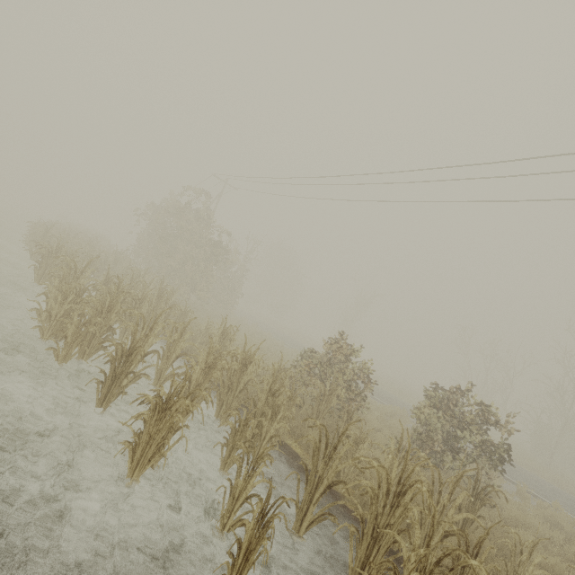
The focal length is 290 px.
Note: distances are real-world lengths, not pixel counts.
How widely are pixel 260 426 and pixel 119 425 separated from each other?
8.13 ft

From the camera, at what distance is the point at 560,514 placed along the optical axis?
358 inches

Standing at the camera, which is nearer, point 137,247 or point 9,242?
point 9,242

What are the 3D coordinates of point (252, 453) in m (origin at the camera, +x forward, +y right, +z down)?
(5.27, -0.65, 3.04)

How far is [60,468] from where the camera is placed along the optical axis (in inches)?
143

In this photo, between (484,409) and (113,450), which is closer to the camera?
(113,450)

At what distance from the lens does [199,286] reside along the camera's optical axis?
1859cm

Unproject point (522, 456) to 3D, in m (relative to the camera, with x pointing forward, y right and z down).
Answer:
(21.16, 17.29, 12.46)

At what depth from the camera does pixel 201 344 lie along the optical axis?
1097 cm

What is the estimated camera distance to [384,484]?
381cm

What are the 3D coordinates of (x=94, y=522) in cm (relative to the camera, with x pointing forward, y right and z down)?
(316, -212, 258)

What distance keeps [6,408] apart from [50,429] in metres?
0.72

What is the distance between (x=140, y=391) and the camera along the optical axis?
253 inches

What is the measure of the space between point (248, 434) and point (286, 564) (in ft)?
5.33

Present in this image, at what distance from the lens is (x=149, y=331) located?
19.2 feet

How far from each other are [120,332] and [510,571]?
381 inches

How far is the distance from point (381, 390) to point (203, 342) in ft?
54.5

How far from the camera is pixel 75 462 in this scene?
12.5ft

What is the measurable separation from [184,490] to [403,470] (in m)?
3.07

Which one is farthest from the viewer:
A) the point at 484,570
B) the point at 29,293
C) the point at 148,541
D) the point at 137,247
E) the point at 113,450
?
the point at 137,247

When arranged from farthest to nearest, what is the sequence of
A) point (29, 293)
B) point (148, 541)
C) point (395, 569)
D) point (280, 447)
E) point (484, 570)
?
point (29, 293)
point (280, 447)
point (148, 541)
point (395, 569)
point (484, 570)

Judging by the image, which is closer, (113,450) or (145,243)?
(113,450)
